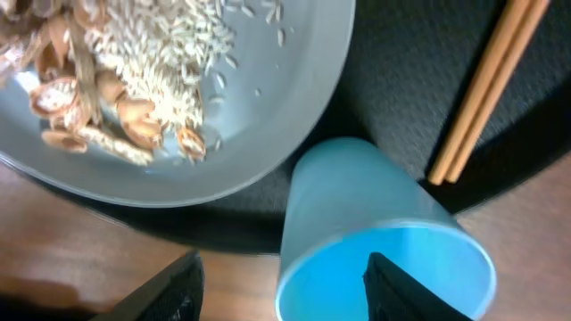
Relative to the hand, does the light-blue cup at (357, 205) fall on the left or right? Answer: right
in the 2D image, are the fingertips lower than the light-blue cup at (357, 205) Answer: yes
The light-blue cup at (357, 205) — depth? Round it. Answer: about 4 inches
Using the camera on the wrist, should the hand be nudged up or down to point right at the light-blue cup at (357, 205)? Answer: up
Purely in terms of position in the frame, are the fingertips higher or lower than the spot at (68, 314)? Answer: higher
